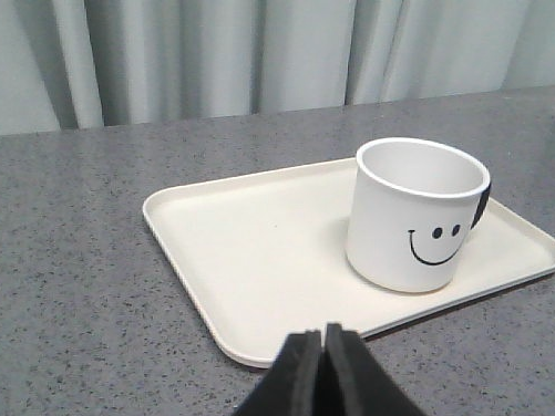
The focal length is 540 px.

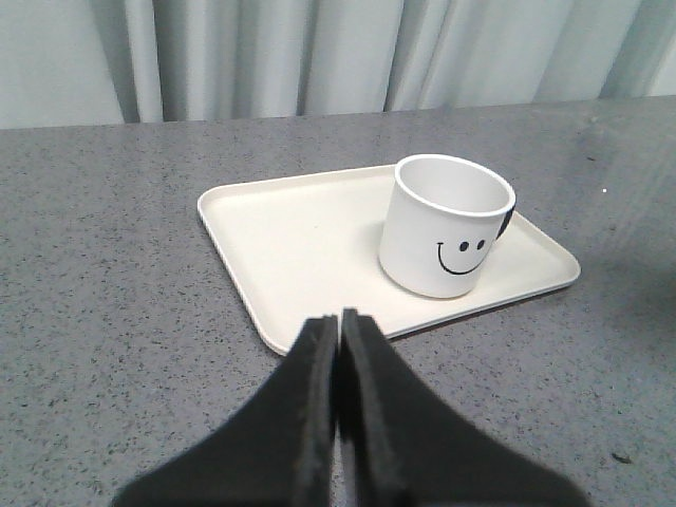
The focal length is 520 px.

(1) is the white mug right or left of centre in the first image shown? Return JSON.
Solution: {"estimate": "right"}
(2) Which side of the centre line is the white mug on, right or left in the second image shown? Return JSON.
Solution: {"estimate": "right"}
